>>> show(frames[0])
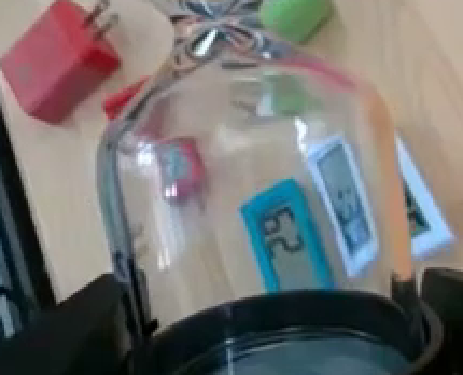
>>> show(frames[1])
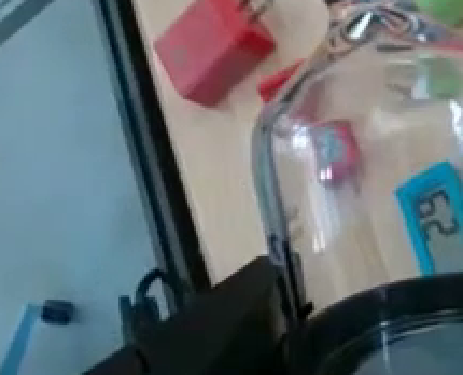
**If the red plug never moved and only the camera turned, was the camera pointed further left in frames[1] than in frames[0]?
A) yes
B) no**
A

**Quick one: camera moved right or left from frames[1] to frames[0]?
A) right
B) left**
A

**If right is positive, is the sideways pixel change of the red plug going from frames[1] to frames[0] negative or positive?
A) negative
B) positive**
A

